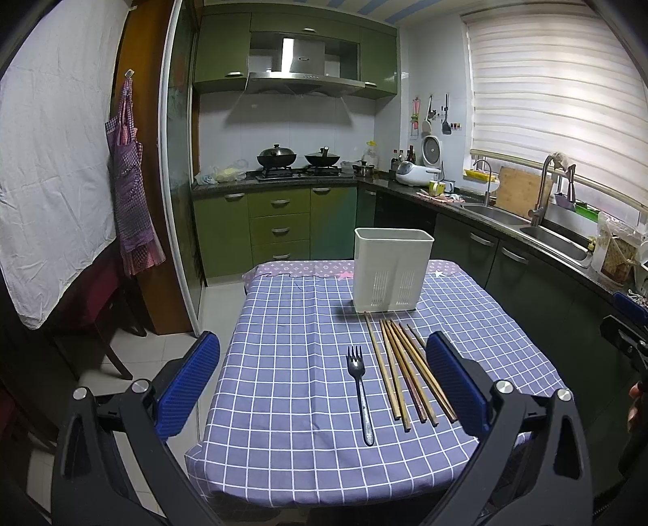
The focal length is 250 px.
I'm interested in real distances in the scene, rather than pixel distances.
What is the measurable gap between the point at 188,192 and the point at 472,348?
1.823 m

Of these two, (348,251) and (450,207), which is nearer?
(450,207)

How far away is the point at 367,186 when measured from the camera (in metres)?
1.779

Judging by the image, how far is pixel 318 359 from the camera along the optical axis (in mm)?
375

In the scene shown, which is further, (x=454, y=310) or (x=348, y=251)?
(x=348, y=251)

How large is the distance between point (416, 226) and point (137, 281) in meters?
1.636

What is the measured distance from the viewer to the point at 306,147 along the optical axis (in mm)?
2168

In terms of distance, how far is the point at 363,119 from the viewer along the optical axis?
7.273ft

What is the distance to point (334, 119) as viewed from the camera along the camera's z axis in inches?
83.95

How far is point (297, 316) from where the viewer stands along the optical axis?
0.475 metres

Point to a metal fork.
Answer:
[359, 391]

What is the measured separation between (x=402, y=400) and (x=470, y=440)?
119mm

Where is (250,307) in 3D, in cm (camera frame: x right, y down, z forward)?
(-14.7, 8.7, 49.5)

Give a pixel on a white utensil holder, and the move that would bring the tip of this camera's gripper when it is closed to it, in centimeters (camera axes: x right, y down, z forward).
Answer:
(392, 270), offset (13.0, -2.5, 31.5)

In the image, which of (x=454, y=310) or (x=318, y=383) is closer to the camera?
(x=318, y=383)

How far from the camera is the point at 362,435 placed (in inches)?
9.99

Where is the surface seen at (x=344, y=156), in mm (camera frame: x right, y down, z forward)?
(223, -1091, 2323)

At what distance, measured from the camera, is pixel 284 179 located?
1771 mm

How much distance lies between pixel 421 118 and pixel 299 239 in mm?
1488

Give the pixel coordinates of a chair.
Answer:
[101,291]
